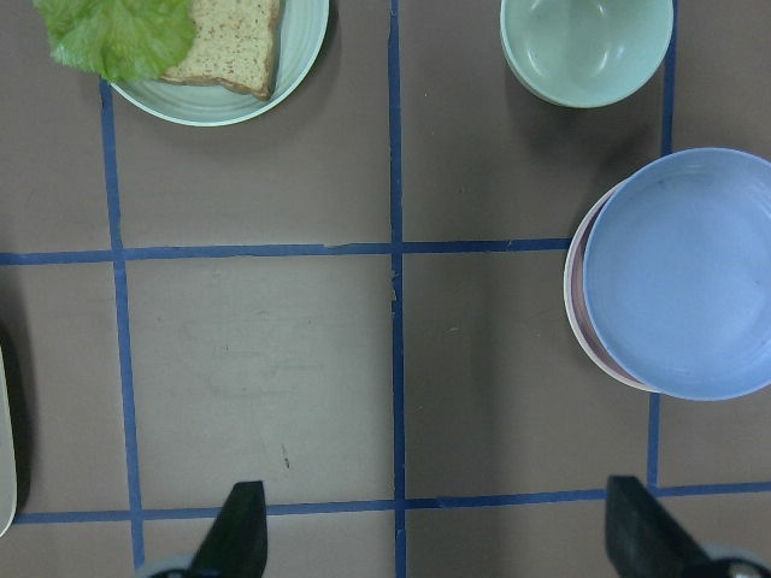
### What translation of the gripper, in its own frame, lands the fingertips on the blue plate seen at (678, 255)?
Right by 9.6 inches, up by 2.0 inches, forward by 13.8 inches

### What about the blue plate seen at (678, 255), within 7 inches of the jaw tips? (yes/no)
No

